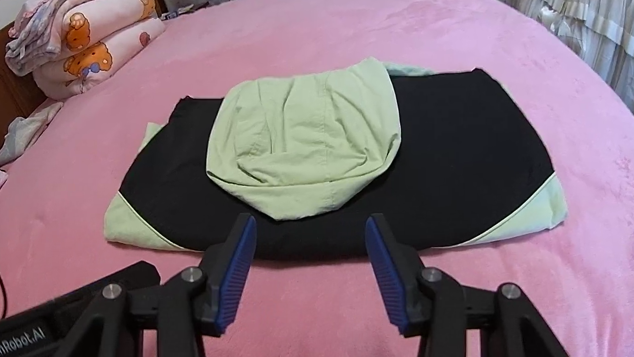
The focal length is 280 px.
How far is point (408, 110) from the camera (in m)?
0.36
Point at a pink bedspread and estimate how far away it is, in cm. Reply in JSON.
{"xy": [310, 352], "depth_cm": 17.3}
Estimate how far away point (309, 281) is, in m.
0.22
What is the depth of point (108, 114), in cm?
61.1
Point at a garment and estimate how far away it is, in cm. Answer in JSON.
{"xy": [292, 147], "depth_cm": 33.7}
